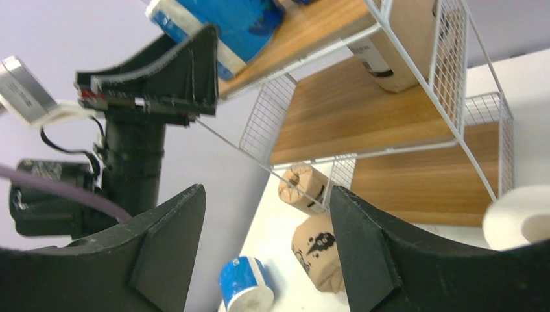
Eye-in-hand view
How far is the white roll at (x=516, y=219) from the end effector fingertips?
Answer:
13.1 inches
